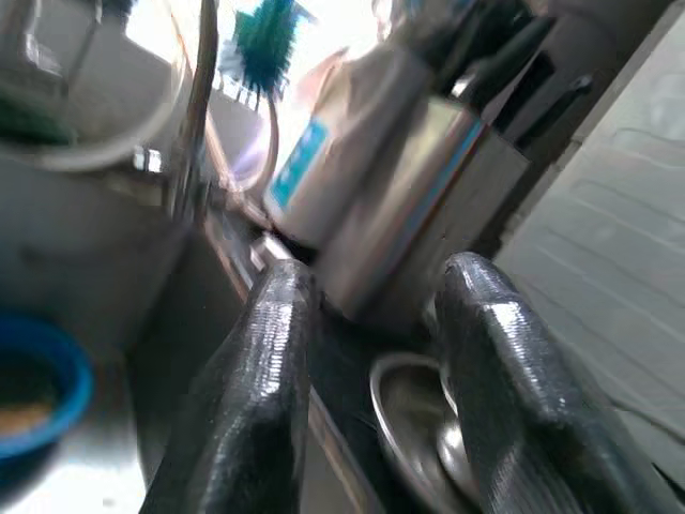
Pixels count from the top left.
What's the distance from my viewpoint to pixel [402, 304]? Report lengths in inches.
17.2 inches
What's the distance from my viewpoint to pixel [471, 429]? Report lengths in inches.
3.0 inches
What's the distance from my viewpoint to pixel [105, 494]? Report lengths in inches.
15.2 inches
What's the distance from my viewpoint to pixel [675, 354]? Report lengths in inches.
19.0 inches
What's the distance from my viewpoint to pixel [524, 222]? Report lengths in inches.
25.2 inches
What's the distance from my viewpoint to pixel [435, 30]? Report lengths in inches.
16.9 inches
